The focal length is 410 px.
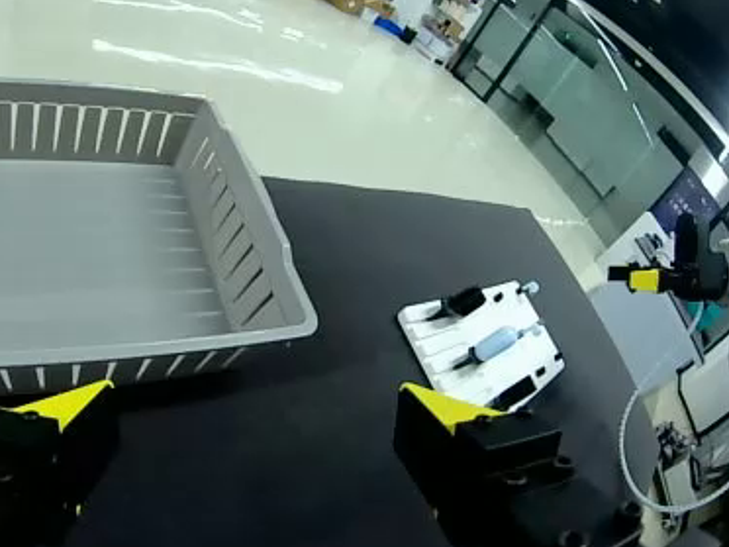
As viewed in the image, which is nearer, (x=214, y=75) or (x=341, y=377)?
(x=341, y=377)

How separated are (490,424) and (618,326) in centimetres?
272.8

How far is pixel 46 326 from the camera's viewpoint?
0.209 metres

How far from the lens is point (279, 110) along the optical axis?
2056mm

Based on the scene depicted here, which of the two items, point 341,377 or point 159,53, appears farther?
point 159,53

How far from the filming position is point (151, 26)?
2089mm

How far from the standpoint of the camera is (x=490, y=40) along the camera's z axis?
5.391 meters

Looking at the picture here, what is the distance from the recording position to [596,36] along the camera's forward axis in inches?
167.30

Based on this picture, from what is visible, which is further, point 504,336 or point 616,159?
point 616,159

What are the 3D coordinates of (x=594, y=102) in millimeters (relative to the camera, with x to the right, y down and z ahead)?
(3074, -2016, 4376)

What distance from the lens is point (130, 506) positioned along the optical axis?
0.178 meters

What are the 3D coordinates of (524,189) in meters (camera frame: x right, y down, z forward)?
(1.500, -0.727, 3.561)

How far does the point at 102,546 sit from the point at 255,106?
6.930 feet

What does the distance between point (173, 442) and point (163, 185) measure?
0.237 meters

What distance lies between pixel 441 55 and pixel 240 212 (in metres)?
6.037

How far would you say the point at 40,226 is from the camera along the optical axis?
23.9 cm

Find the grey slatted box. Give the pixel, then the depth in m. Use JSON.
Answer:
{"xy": [30, 220], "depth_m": 0.235}

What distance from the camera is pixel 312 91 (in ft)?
8.087
